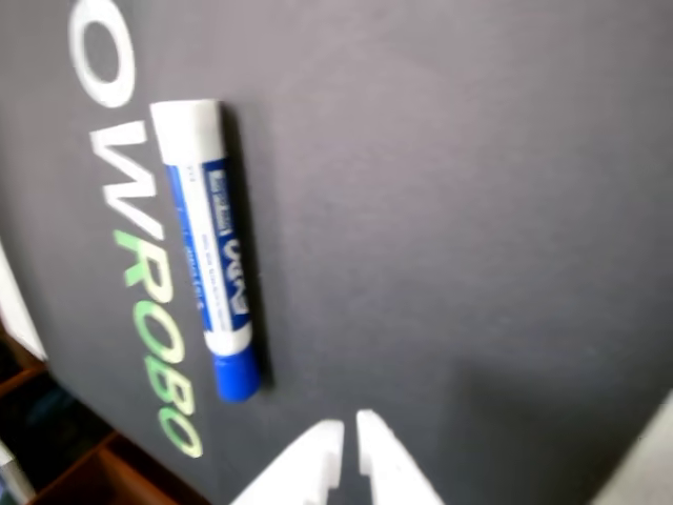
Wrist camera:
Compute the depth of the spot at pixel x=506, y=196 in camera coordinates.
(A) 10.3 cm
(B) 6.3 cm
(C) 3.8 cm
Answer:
(A) 10.3 cm
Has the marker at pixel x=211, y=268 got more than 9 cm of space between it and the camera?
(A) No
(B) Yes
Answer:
(B) Yes
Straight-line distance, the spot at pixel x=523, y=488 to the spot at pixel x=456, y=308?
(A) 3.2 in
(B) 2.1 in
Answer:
(A) 3.2 in
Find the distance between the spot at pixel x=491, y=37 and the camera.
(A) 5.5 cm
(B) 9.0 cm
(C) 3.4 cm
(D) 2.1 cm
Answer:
(B) 9.0 cm
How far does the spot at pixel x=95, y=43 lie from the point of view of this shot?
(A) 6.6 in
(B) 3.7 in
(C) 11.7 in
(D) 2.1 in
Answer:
(A) 6.6 in
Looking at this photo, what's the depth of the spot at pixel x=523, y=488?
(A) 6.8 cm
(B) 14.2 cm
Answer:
(B) 14.2 cm
